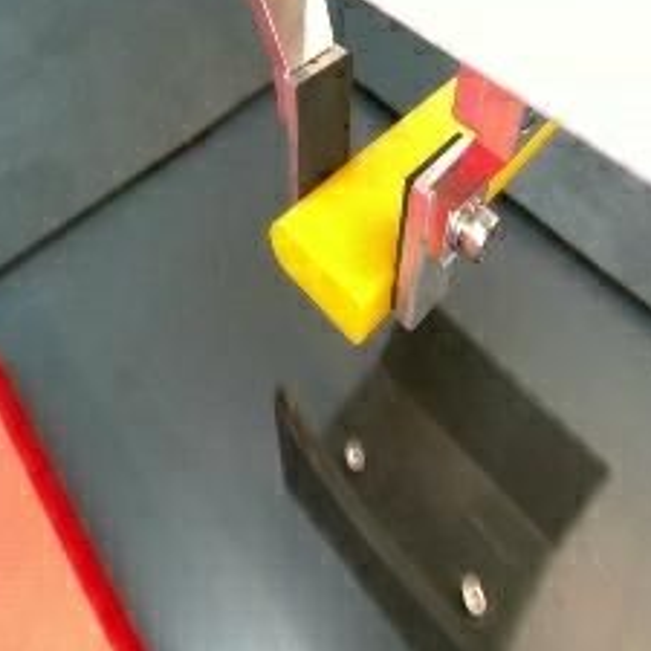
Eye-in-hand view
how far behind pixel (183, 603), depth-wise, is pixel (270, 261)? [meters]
0.096 m
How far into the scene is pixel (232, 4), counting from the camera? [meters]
0.367 m
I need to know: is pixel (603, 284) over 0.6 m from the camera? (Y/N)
N
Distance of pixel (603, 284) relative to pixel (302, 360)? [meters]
0.211 m
